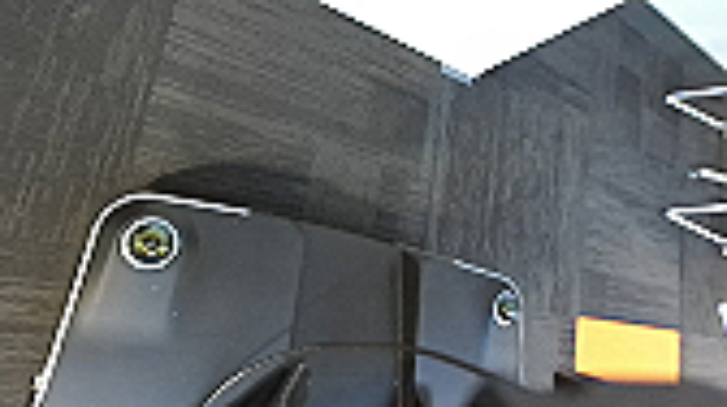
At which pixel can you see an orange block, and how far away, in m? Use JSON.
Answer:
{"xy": [629, 348], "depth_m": 1.263}

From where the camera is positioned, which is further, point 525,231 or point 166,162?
point 525,231

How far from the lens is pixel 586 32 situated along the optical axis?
4.544 feet

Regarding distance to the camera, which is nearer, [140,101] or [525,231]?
[140,101]

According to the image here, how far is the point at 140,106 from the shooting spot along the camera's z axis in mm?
660

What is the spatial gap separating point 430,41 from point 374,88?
19.6cm

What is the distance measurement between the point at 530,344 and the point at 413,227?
495 mm

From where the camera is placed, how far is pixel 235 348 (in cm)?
43.4

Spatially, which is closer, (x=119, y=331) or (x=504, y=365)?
(x=119, y=331)

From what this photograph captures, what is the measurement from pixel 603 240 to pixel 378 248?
1044mm

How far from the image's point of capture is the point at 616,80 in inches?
57.40

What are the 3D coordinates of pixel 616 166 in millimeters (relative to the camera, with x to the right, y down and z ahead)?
(925, -171, 1383)

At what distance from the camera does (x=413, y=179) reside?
3.059 feet

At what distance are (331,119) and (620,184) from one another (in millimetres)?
1145

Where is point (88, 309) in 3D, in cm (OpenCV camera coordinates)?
(-26.0, 9.2, 37.2)

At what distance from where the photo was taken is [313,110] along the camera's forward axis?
2.703 feet

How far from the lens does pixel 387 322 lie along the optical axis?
582 millimetres

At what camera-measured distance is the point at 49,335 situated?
0.567 m
